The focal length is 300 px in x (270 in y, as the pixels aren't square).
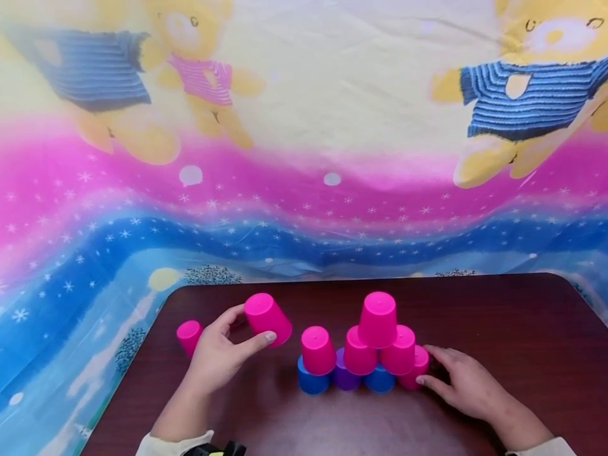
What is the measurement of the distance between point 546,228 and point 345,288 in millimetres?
495

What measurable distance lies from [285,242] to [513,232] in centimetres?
51.1

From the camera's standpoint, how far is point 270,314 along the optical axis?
44.1 centimetres

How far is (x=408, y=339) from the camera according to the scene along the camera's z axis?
43.1 centimetres

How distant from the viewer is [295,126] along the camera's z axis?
16.50 inches

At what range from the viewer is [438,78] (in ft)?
1.23

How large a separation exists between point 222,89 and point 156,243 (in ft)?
1.42

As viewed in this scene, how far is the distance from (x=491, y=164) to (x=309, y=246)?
0.37m

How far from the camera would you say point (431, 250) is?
0.62m

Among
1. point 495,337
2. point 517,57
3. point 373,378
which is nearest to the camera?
point 517,57

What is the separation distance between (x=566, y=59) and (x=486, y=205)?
0.830 feet

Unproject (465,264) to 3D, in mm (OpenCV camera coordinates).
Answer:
(402, 101, 705)

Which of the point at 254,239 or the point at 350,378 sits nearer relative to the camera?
the point at 350,378

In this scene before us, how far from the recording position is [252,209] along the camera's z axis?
0.61 m

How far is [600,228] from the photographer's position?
0.59 metres

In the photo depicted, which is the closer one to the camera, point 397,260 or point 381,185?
point 381,185

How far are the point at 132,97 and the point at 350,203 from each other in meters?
0.36

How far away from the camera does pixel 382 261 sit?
2.126 ft

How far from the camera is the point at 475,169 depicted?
42.6cm

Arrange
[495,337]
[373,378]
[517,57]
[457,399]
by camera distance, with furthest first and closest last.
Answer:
[495,337], [373,378], [457,399], [517,57]

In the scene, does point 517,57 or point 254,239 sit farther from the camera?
point 254,239

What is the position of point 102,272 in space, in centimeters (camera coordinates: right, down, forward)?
(-37.4, 9.3, 60.0)

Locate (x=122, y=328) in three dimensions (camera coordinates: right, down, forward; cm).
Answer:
(-35.3, 22.0, 62.4)
